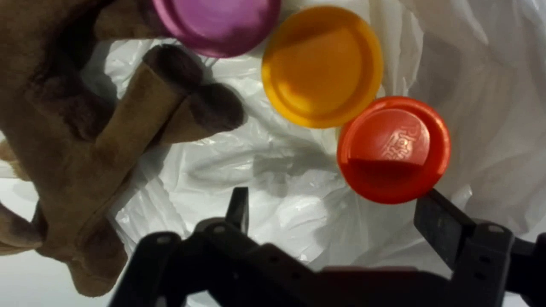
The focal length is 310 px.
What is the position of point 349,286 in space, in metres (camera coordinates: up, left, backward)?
(-0.037, -0.021, -0.089)

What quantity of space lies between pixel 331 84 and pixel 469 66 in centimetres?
8.4

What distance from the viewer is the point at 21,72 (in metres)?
0.14

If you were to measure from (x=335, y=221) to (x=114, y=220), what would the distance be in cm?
16.5

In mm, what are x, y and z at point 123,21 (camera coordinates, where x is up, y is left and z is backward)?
(68, 76, -157)

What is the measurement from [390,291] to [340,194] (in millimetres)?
136

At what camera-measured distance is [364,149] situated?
151 millimetres

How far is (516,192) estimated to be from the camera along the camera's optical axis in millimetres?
152

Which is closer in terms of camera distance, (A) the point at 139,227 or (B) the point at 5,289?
(A) the point at 139,227

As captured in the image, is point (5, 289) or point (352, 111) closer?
point (352, 111)

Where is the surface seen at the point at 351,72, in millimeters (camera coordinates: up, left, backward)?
(36, -33, -134)

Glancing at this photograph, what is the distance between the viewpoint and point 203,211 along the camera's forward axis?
238 millimetres

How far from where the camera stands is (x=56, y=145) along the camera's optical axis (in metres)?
0.16

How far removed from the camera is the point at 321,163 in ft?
0.69

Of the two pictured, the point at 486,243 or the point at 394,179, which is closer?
the point at 486,243

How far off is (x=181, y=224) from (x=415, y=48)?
200 millimetres

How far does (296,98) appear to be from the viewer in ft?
0.46

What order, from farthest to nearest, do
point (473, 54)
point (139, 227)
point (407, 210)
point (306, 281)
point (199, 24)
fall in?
1. point (139, 227)
2. point (407, 210)
3. point (473, 54)
4. point (199, 24)
5. point (306, 281)

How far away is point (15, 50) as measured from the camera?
0.453ft

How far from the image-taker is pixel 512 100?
0.472ft

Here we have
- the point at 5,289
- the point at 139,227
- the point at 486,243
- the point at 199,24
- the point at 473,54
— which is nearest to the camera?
the point at 486,243

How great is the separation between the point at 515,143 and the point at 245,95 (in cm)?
14.5

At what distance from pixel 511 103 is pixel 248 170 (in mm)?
152
